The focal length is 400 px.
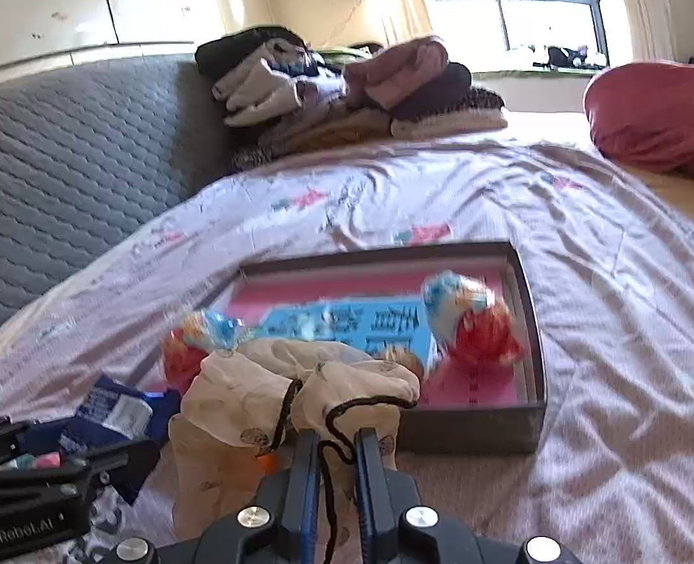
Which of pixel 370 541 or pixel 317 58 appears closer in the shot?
pixel 370 541

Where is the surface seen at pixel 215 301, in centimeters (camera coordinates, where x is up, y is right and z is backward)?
(-1.8, -14.0, -40.7)

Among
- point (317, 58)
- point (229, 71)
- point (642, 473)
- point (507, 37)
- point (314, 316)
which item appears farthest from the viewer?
point (507, 37)

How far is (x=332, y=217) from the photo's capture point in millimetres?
601

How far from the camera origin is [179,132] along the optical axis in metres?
1.200

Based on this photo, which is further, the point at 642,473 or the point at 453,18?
the point at 453,18

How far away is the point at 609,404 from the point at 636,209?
36.9 centimetres

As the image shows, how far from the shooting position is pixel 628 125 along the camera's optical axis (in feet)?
2.020

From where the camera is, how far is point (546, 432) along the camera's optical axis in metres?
0.191

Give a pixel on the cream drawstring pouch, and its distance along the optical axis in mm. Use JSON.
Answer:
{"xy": [273, 398], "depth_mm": 123}

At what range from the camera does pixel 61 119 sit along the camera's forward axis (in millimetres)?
772

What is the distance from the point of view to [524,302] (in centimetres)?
27.9

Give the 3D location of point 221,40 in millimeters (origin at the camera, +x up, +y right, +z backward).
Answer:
(1004, -491, -1332)

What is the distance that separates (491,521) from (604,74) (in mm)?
921

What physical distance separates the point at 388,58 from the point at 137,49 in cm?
103.1

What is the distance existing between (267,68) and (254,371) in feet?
4.582

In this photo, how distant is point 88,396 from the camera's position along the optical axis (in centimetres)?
18.5

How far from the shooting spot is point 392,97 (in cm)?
116.3
